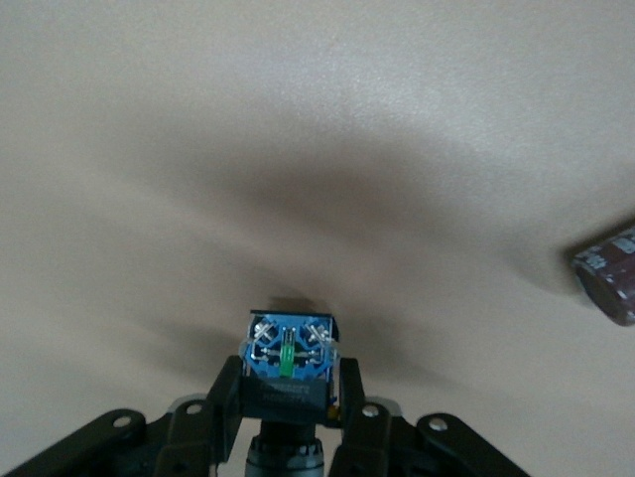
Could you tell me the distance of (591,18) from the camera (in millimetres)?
131

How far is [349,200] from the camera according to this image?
0.512ft

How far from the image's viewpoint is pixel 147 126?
6.19 inches

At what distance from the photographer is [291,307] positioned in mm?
171

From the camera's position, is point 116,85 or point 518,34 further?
point 116,85

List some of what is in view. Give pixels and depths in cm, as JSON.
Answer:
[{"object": "button", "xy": [287, 366], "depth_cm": 14.4}]

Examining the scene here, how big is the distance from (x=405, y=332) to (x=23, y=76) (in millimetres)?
194

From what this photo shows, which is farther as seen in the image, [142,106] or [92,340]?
[92,340]

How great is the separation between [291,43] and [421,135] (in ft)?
0.20

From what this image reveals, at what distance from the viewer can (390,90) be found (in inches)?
5.66

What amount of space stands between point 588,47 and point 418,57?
0.06 meters

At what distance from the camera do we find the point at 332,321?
5.95 inches

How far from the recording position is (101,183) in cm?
16.6

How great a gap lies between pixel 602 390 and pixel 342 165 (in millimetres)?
148

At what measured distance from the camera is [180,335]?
0.18m

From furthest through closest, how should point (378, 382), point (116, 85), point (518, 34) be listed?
point (378, 382), point (116, 85), point (518, 34)

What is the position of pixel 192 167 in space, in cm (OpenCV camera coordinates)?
(-5.3, -3.0, 16.0)

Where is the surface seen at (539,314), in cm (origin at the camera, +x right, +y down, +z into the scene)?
(9.2, 3.1, 15.9)
